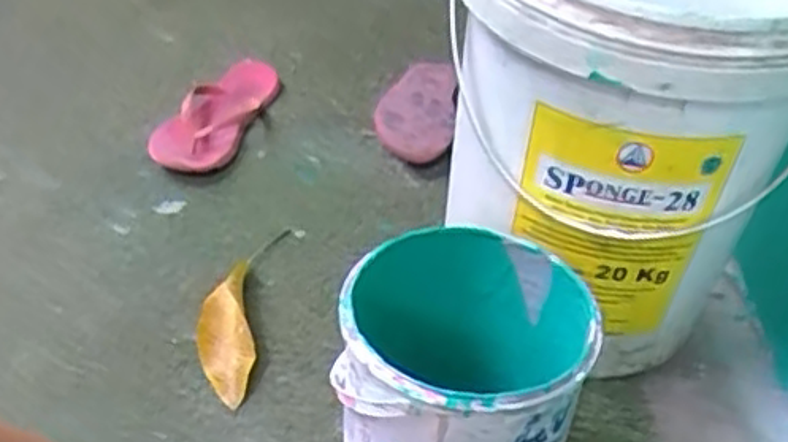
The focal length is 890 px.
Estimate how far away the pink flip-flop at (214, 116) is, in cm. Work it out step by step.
Endpoints: (266, 63), (171, 170)
True size ≈ 17.4 cm
Size in the image = √((266 - 171)² + (170 - 63)²) = 143 px
Distance from the camera = focal length · true size / size in the image = 890 · 17.4 / 143 = 108.3 cm
